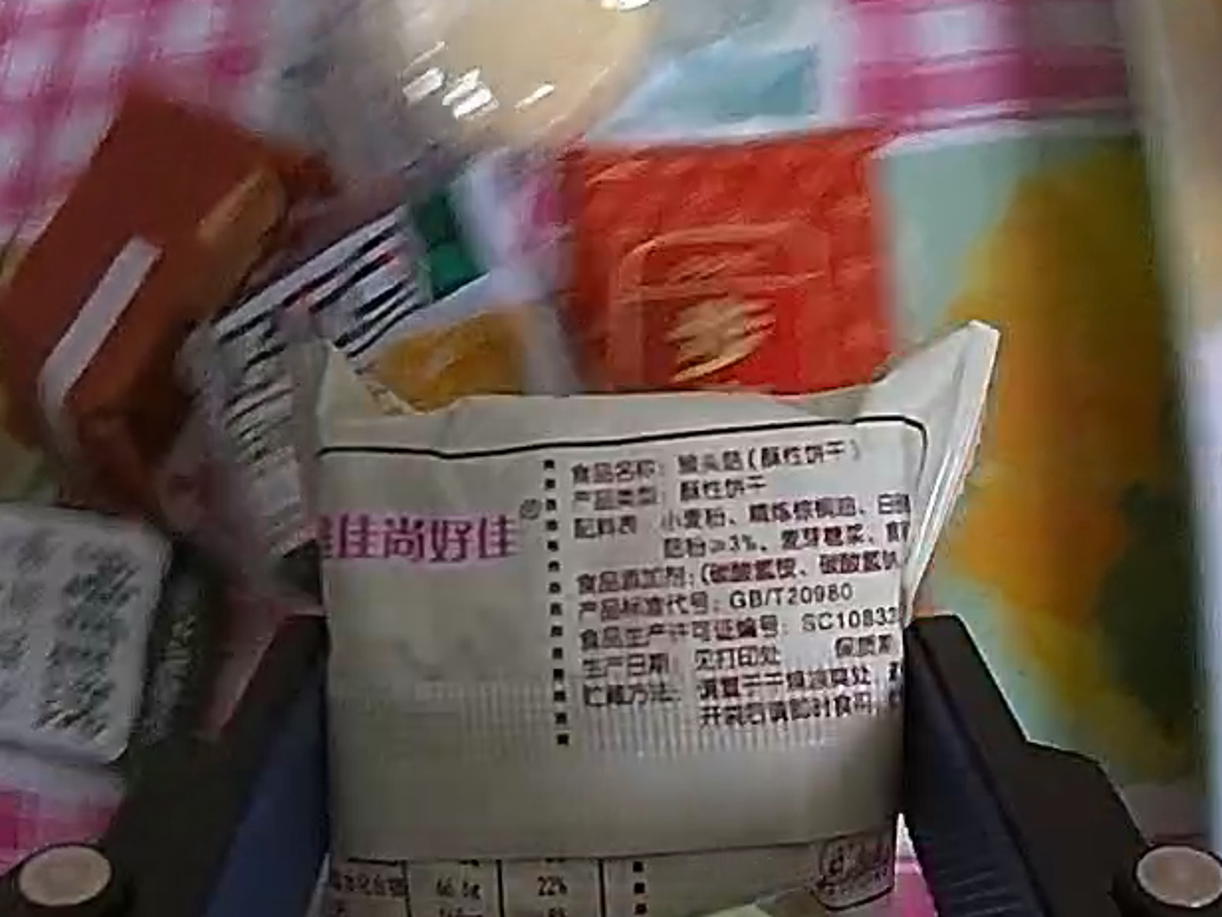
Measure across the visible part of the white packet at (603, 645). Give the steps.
True size ≈ 5.3 cm
Edge pixels: (333, 656), (902, 633)
Apparent size = sqrt((902 - 333)^2 + (656 - 633)^2) = 569 px
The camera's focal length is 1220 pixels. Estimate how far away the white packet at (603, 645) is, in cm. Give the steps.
Depth = focal length * true size / apparent size = 1220 * 5.3 / 569 = 11.4 cm
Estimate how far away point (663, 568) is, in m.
0.109
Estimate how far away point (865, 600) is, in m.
0.109
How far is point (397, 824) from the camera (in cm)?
10.5
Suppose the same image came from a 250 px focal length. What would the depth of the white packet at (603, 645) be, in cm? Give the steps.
Depth = focal length * true size / apparent size = 250 * 5.3 / 569 = 2.3 cm
